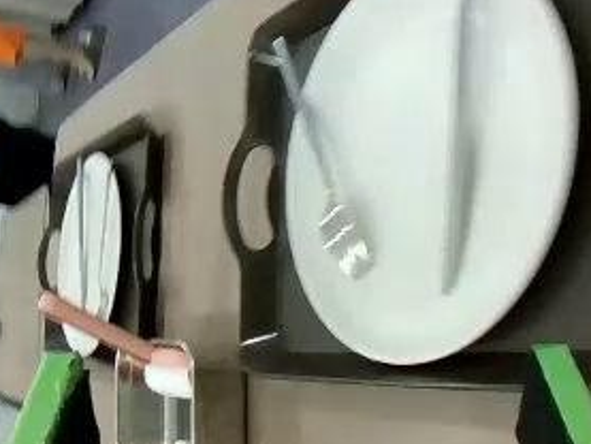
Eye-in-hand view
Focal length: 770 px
The distance between the lens and the surface at (139, 37) is 356 centimeters.
The distance from the surface at (139, 37) to the surface at (33, 257) is 177 centimeters.
The surface at (77, 259) has a depth from the camera of 105 centimeters.
Between the surface at (380, 406) and the surface at (515, 308), the one that comes first in depth is the surface at (515, 308).
Compared with the surface at (336, 349), the surface at (13, 107) is farther from the lens by 400 centimeters.
The distance from the camera to the surface at (33, 257) comes out to 208 centimeters.
The Euclidean distance from the surface at (380, 406) to the surface at (77, 259) measures 65 centimeters.
